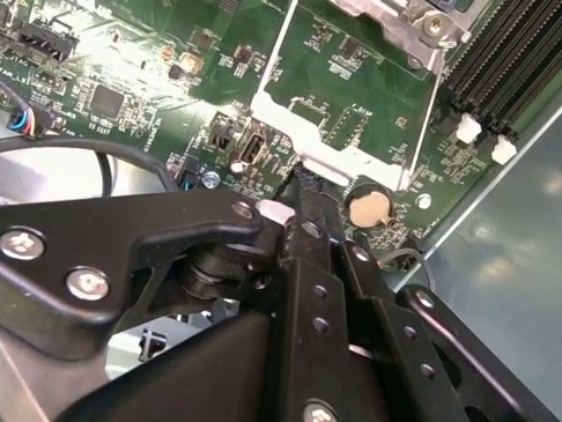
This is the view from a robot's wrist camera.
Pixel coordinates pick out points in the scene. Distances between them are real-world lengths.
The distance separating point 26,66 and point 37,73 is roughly 0.004 meters.
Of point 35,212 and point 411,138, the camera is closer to point 35,212.
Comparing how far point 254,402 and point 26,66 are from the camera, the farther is point 26,66.
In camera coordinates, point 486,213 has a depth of 0.209 meters.
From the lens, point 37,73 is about 0.174 meters away.
